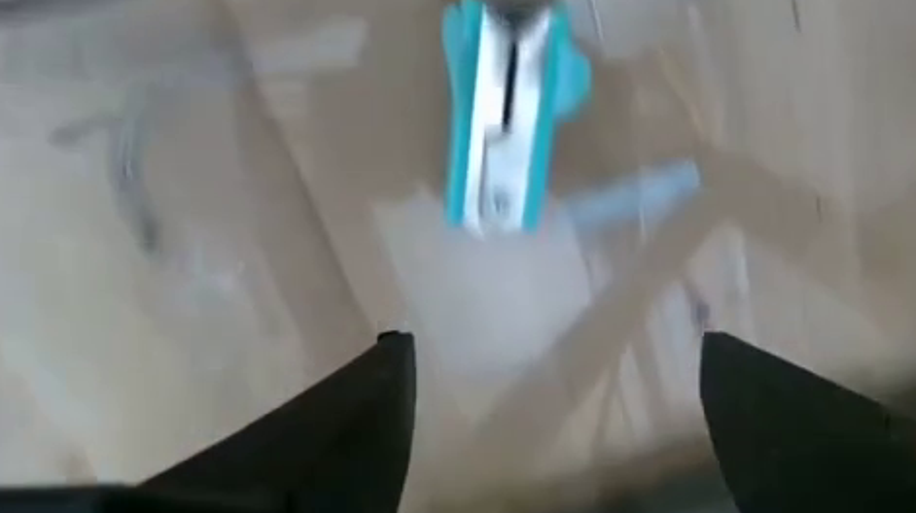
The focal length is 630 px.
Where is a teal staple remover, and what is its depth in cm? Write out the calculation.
Location: (516, 65)
Edge pixels: (515, 3), (520, 231)
Apparent span = √((520 − 515)² + (231 − 3)²) = 228 px
Actual span ≈ 5.0 cm
Depth = focal length × actual span / apparent span = 630 × 5.0 / 228 = 13.8 cm
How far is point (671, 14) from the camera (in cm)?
15.4
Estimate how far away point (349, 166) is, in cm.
15.6
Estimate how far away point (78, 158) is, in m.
0.148
